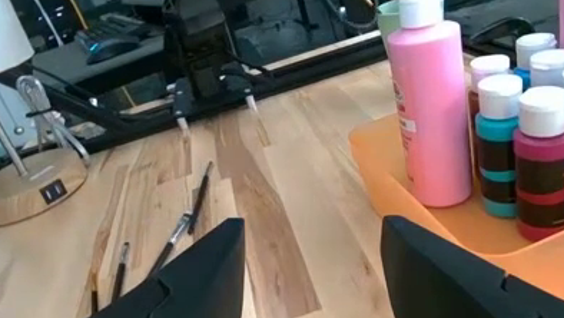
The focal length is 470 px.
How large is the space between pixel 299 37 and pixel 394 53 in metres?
3.577

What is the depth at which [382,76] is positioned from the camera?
660mm

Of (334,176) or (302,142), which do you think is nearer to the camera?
(334,176)

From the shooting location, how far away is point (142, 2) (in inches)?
50.49

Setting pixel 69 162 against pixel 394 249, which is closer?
pixel 394 249

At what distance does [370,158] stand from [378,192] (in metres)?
0.030

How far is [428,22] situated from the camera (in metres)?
0.309

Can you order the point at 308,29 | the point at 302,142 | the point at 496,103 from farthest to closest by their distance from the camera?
1. the point at 308,29
2. the point at 302,142
3. the point at 496,103

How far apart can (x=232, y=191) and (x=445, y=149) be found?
22.4 cm

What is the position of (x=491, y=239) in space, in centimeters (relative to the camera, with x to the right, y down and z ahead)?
(14.6, 5.6, 32.3)

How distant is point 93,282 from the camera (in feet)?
1.313

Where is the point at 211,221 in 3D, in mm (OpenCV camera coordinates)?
(-67, 59, 440)

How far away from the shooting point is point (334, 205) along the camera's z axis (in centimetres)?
40.9

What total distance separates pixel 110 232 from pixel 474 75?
1.206ft

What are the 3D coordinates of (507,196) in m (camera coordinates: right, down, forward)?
(0.158, 0.026, 0.324)

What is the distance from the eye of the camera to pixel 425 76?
1.037 feet

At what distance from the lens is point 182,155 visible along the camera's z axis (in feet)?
1.979

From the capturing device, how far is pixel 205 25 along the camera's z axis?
64.4 cm

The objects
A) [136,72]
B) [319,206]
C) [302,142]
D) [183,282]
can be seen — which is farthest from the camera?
[136,72]

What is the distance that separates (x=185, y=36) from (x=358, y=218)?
38.7 centimetres

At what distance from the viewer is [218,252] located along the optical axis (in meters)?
0.083

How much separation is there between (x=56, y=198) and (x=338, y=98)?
0.385 m

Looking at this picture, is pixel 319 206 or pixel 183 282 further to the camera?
pixel 319 206
